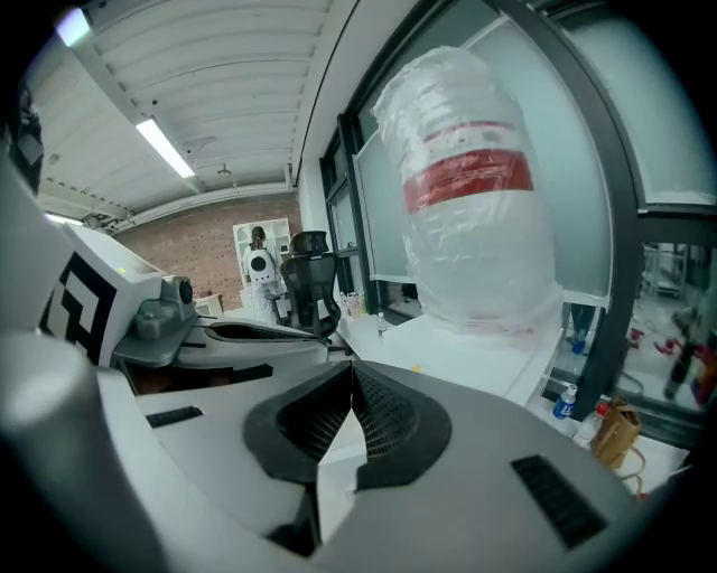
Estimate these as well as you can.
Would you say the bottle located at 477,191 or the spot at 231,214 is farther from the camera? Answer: the spot at 231,214
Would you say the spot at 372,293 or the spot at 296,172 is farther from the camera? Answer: the spot at 296,172
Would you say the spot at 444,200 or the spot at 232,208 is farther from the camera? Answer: the spot at 232,208
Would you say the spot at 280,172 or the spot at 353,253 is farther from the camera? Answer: the spot at 280,172
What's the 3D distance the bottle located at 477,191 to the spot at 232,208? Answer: 3.72 meters
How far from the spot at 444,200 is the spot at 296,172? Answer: 3.21 meters
